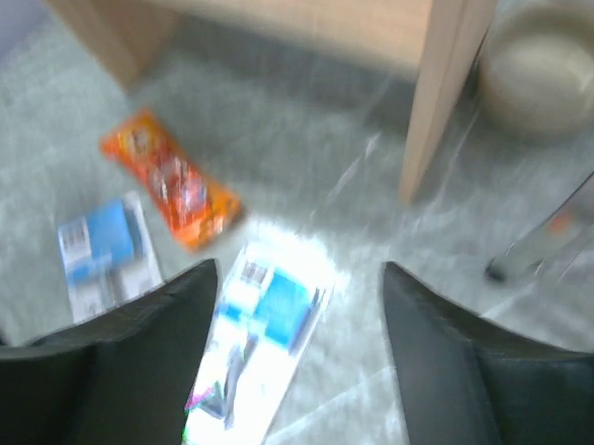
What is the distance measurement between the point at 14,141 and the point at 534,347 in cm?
62.3

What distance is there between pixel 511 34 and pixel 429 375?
0.468 metres

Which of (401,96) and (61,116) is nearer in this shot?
(401,96)

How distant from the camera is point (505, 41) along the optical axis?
0.430 meters

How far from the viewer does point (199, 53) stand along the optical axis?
51.5 centimetres

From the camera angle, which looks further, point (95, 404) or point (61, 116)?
point (61, 116)

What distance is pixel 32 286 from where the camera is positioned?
451 mm

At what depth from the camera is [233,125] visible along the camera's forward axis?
0.472 meters

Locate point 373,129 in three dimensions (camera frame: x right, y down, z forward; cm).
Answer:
(8.5, -10.3, 43.9)

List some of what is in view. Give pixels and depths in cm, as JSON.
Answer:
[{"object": "blister pack", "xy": [253, 354], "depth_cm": 38.6}, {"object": "beige bowl", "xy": [553, 66], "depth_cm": 42.0}]

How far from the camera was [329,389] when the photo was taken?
0.365m

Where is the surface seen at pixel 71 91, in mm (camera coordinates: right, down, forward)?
(-299, -174, 532)

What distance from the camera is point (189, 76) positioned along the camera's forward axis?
50.6cm

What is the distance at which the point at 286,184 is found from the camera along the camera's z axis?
1.431 ft

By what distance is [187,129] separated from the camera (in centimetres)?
48.1

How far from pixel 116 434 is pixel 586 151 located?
469 millimetres

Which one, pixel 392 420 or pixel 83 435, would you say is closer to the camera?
pixel 83 435
